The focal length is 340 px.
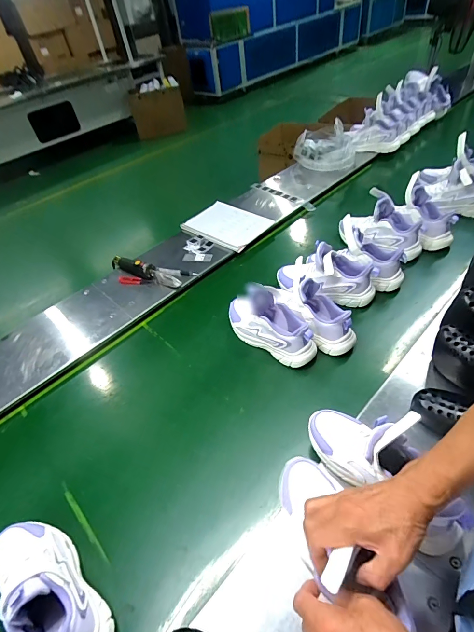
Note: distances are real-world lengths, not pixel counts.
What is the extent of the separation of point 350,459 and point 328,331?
0.286m

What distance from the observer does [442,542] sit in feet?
1.499

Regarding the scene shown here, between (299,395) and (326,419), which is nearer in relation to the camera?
(326,419)

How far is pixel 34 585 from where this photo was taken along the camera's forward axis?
0.439 m

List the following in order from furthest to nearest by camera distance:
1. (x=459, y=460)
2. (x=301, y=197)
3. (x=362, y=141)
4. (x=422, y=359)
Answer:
(x=362, y=141), (x=301, y=197), (x=422, y=359), (x=459, y=460)

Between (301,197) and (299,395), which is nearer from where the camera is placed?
(299,395)

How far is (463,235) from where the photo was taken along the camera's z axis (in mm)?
967

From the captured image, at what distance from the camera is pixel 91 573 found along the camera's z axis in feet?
1.754

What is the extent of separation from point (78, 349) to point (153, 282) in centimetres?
27.2

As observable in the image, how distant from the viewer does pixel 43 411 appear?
76.9 centimetres

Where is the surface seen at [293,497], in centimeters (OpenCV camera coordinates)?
(8.3, 26.9, 50.7)

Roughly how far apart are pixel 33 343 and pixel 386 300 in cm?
91.0

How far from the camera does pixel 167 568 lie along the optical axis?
1.728 ft

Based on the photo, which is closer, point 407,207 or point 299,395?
point 299,395

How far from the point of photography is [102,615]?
0.472 m

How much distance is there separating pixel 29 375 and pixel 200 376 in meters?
0.415

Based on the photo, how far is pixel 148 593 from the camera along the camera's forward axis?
509 millimetres

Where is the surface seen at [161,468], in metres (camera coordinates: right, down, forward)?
(-0.139, 0.281, 0.630)

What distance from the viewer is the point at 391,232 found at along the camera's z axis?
94.8 cm

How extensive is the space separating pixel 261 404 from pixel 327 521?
326mm

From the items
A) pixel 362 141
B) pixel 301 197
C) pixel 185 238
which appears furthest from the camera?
pixel 362 141

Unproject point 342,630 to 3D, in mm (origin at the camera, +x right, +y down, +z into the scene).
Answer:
(99, 295, 322)

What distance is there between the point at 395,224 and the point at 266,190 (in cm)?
54.3
